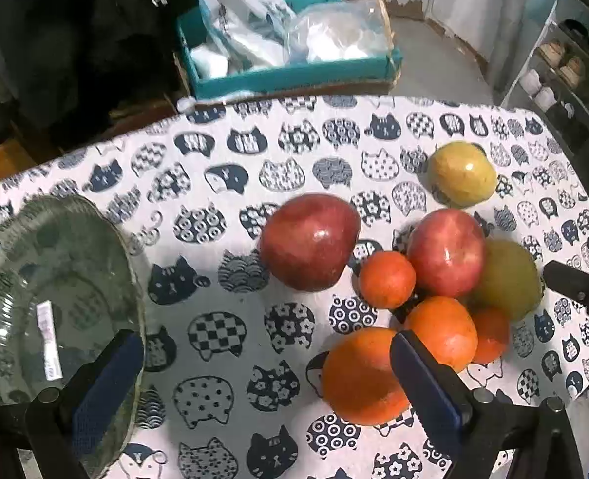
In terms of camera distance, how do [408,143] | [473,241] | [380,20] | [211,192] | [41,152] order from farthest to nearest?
[41,152]
[380,20]
[408,143]
[211,192]
[473,241]

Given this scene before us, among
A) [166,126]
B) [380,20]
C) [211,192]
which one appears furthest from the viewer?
[380,20]

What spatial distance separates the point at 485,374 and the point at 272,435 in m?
0.189

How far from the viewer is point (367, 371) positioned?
159mm

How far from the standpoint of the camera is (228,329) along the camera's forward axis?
197mm

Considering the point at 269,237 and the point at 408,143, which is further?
the point at 408,143

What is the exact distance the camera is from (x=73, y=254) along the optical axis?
0.221 meters

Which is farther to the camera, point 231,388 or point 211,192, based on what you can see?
point 211,192

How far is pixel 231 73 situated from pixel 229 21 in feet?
0.296

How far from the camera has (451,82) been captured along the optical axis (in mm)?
1034

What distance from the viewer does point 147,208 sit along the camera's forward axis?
226mm

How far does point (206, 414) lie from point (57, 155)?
0.826 meters

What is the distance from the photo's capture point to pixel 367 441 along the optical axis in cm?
17.9

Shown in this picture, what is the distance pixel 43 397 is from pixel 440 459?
0.821ft

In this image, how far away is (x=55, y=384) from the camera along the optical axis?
173 mm

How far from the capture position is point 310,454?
17.0 cm

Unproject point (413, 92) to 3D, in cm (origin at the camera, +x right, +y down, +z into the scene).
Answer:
(45.3, -54.0, 95.1)

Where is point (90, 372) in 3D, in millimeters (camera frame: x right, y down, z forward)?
(-62, 41, 70)

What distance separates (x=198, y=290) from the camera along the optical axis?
0.204 meters

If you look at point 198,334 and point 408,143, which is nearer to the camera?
point 198,334

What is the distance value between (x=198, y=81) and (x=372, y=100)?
22.6 cm

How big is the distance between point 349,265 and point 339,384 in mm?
106

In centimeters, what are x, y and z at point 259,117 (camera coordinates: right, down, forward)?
(-3.3, -12.3, 28.2)
